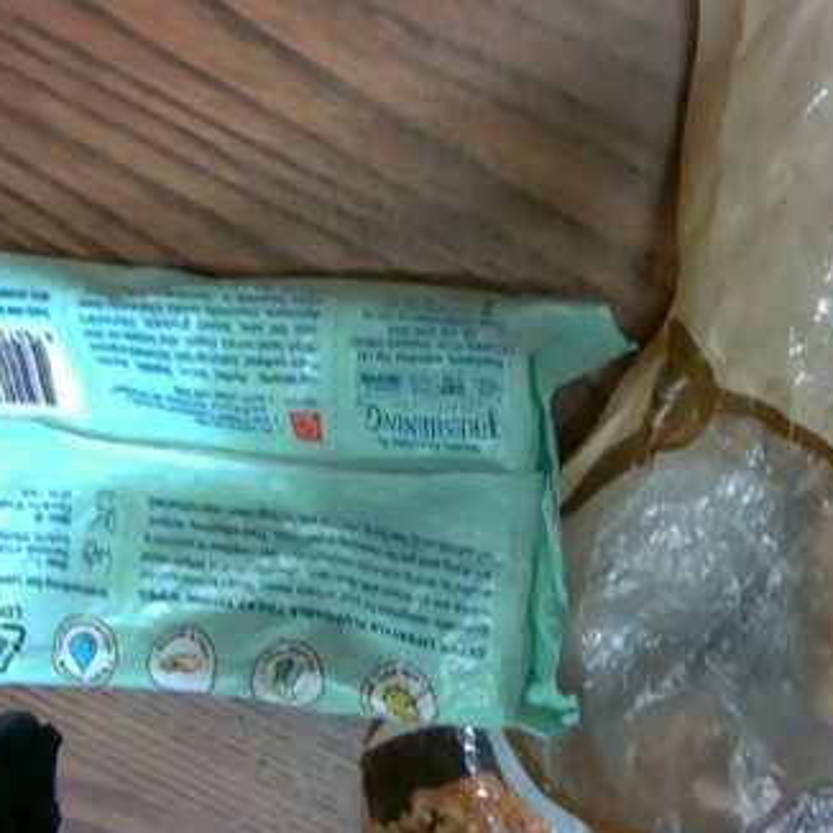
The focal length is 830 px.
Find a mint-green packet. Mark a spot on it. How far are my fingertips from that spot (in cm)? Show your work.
Where the fingertips would meet: at (492, 760), depth ≈ 9.5 cm
Mint-green packet: at (236, 486), depth ≈ 13.4 cm
Ahead = object depth - fingertip depth = 13.4 - 9.5 = 3.9 cm
Right of the fingertips ≈ -4.1 cm
Down from the fingertips ≈ -3.0 cm
Total distance = √(ahead² + right² + down²) = √(3.9² + (-4.1)² + (-3.0)²) = 6.4 cm
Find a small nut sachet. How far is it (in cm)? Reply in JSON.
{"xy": [445, 816], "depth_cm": 16.3}
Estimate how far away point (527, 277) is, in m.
0.146
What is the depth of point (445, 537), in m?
0.127
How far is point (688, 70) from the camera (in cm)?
13.5
